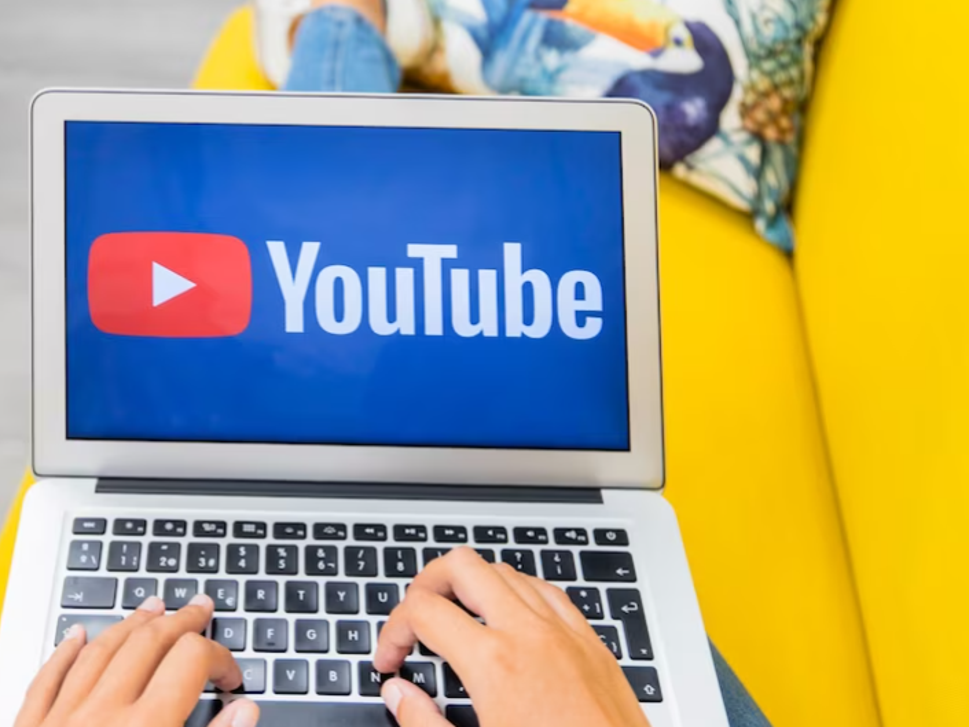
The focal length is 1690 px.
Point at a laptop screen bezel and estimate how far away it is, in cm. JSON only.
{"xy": [337, 454], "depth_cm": 88.7}
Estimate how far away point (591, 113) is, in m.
0.870
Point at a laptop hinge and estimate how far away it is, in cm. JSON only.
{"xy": [344, 489], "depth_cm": 89.0}
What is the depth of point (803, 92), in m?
1.159
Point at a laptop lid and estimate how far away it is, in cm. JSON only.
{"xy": [345, 289], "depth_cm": 88.3}
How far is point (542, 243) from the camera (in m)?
0.879
